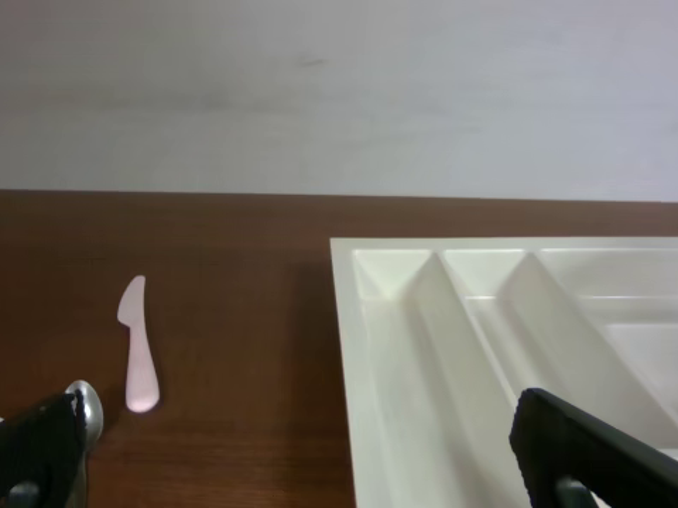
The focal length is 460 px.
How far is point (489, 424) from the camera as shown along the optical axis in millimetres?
305

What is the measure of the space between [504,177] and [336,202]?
221mm

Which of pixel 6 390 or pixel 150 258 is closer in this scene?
pixel 6 390

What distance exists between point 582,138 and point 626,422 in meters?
0.416

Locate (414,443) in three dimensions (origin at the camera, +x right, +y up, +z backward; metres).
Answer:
(0.048, -0.122, -0.297)

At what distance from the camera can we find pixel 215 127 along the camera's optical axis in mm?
574

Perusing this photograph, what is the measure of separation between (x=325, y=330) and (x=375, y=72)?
0.333 metres

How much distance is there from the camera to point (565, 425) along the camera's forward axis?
8.1cm

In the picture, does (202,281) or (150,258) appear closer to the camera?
(202,281)

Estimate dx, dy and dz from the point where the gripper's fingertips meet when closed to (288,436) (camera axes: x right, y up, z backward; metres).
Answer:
(-0.023, -0.081, -0.192)

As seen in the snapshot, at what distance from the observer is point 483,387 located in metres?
0.320

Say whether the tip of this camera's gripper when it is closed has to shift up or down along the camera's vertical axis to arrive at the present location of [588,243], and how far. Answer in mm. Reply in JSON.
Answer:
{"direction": "up", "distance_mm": 43}

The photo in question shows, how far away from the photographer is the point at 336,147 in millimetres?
592

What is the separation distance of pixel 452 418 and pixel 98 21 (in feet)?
1.841

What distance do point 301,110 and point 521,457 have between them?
1.729ft

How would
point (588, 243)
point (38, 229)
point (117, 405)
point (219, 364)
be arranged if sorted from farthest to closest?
point (38, 229), point (588, 243), point (219, 364), point (117, 405)

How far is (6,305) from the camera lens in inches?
15.29

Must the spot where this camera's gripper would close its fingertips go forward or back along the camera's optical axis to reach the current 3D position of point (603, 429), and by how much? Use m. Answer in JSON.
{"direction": "back", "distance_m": 0.018}

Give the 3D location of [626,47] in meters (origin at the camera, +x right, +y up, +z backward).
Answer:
(0.325, 0.236, -0.546)

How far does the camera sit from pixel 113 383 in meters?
0.316

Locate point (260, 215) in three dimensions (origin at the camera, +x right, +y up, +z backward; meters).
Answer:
(-0.098, 0.048, -0.564)

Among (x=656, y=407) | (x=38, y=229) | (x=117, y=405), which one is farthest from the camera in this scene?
(x=38, y=229)

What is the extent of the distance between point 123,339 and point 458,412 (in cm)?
26.1

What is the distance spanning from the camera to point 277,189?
2.026ft

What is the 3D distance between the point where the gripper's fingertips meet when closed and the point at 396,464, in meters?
0.215

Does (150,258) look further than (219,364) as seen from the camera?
Yes

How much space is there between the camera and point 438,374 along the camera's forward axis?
350 mm
